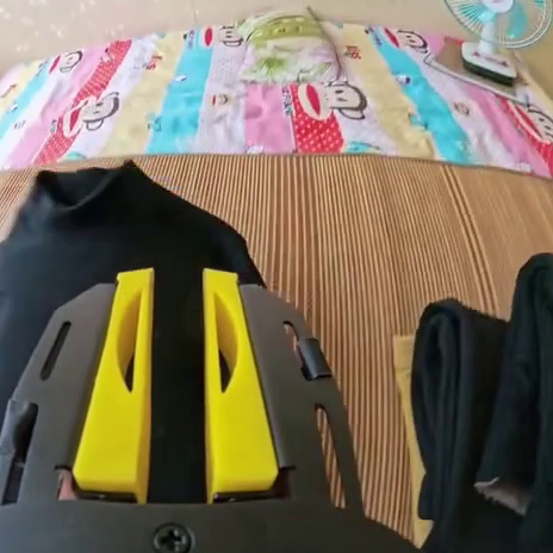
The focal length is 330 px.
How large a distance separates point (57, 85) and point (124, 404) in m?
1.063

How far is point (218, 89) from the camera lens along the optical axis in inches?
26.04

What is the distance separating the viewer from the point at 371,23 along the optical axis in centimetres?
87.6

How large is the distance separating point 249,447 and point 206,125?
61.9 centimetres

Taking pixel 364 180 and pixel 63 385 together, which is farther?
pixel 364 180

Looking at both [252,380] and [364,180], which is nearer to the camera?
[252,380]

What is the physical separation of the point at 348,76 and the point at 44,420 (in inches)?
32.55

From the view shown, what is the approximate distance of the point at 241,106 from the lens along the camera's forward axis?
622mm

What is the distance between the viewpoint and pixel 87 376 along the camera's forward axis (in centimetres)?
6.8

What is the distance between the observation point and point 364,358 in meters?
0.364

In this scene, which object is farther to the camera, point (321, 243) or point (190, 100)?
point (190, 100)

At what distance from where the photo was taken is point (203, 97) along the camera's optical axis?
0.644 meters

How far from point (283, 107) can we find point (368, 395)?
533mm

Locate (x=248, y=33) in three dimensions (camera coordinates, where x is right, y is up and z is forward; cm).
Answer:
(-3.2, 67.2, 79.9)

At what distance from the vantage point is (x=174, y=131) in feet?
1.878

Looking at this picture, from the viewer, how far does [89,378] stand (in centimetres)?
6.8

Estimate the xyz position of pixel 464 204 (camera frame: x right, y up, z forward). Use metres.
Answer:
(0.301, 0.109, 0.495)

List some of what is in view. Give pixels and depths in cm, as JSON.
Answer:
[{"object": "mat", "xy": [362, 224], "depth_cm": 46.6}]
